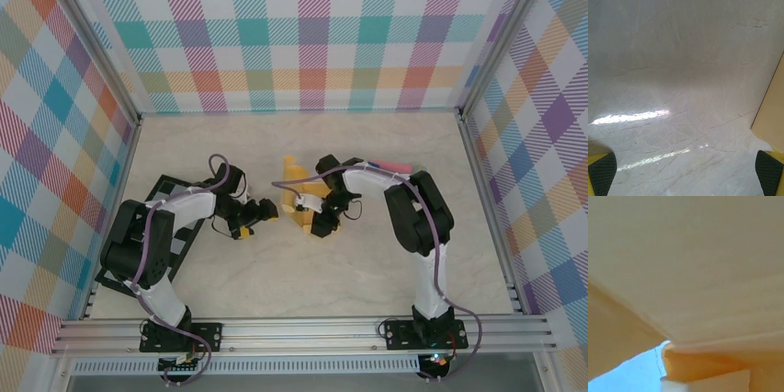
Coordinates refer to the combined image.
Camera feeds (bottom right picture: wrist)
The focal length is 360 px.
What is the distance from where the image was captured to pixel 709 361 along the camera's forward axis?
6.8cm

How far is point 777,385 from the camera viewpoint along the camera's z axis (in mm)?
83

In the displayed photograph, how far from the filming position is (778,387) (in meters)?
0.083

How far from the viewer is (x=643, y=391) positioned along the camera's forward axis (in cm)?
10.9

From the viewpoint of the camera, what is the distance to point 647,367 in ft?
0.357

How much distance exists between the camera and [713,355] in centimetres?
6.7
